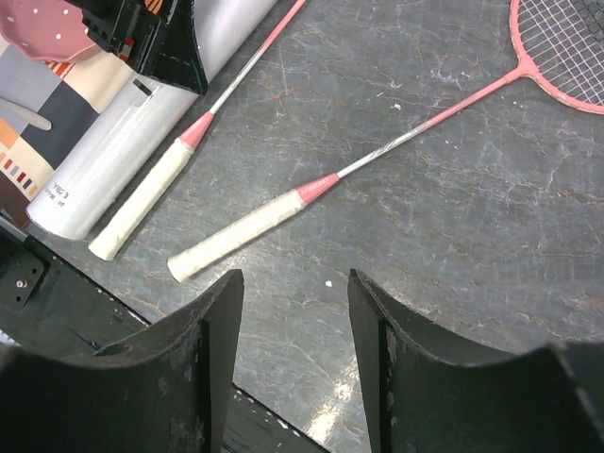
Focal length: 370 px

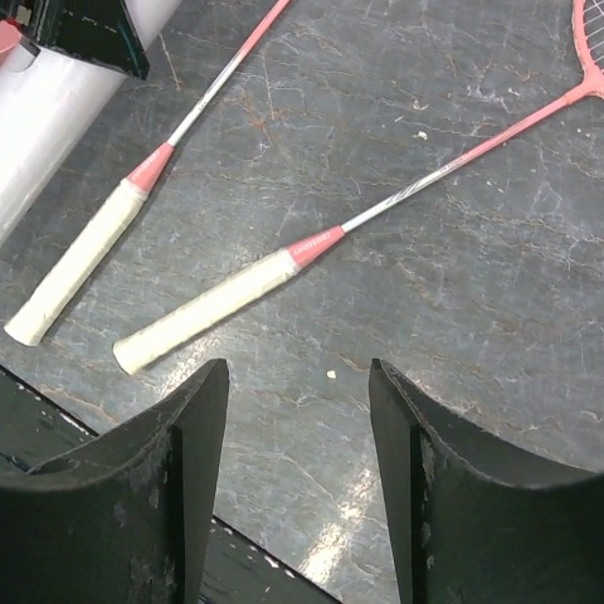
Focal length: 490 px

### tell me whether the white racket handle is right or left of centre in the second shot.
left

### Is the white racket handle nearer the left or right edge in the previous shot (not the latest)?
left

